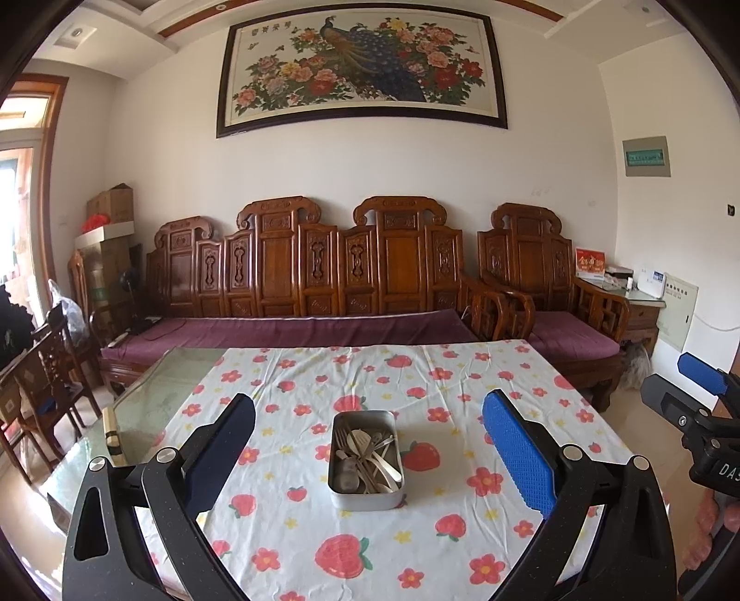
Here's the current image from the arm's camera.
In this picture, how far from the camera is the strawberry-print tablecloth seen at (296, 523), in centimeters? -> 36 cm
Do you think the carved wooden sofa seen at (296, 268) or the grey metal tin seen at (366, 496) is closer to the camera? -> The grey metal tin
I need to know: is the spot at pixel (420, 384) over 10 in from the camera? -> Yes
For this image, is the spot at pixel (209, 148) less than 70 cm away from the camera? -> No
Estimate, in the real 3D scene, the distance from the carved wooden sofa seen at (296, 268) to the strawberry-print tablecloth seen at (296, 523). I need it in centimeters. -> 137 cm
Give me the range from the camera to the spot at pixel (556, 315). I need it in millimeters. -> 1428 mm
